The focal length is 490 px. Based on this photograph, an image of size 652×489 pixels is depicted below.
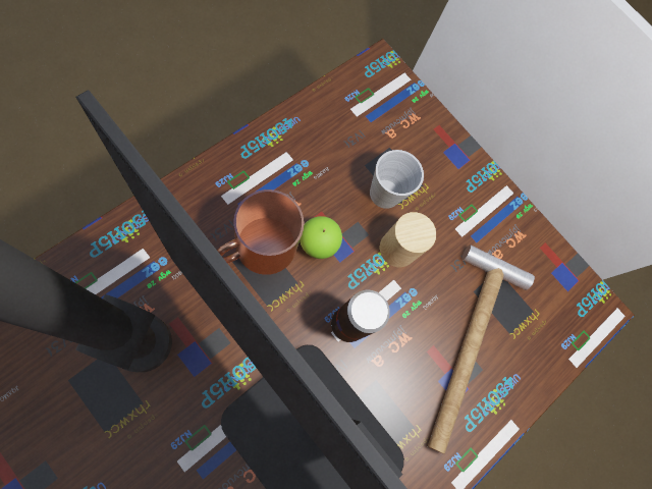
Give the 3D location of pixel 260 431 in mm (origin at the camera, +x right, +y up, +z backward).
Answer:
(-88, -250, -657)

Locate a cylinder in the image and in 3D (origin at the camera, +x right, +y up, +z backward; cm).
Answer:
(408, 239), at (11.4, 0.6, -68.4)

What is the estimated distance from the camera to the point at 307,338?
71.1 cm

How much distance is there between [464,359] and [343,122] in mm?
421

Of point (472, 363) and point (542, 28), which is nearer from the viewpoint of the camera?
point (472, 363)

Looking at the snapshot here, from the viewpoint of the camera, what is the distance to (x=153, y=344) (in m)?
0.634

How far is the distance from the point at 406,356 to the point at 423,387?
50 millimetres

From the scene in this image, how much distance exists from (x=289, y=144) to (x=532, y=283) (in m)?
0.440

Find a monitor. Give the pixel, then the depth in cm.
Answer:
[259, 405], 66.6 cm

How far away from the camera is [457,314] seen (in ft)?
2.480

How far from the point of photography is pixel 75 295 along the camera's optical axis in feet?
1.238

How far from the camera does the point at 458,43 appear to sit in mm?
1023

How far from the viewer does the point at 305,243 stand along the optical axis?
0.707 m

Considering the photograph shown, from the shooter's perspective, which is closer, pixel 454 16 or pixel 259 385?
pixel 259 385

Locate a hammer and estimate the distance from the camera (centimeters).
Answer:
[474, 337], 72.3 centimeters

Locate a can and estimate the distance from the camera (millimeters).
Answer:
(361,316), 595 millimeters

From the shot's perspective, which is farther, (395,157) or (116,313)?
(395,157)

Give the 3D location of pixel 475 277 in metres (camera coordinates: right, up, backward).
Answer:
(0.236, -0.052, -0.777)

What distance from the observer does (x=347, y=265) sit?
751 millimetres

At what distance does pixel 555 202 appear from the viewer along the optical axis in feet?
3.541

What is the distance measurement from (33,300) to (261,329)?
170 mm
